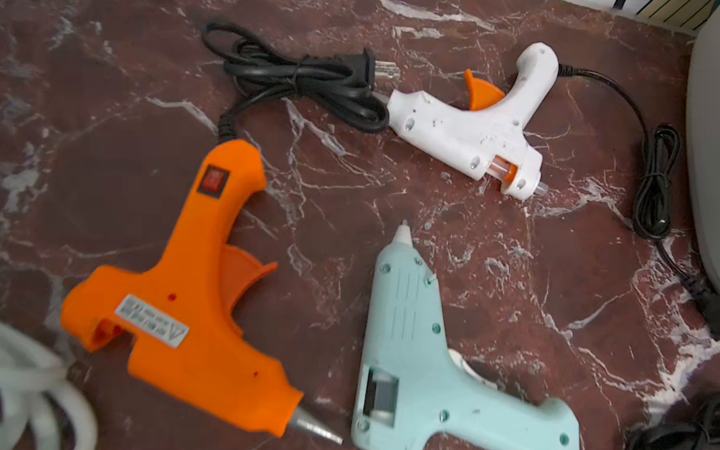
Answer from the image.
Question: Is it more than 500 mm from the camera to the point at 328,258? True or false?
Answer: false

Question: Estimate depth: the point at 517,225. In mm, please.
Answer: The camera is 256 mm from the point at 517,225.

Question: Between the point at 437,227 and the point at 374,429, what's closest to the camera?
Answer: I'd say the point at 374,429.

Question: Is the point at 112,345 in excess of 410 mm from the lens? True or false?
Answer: false

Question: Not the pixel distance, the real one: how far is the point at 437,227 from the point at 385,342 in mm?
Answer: Just about 83 mm.

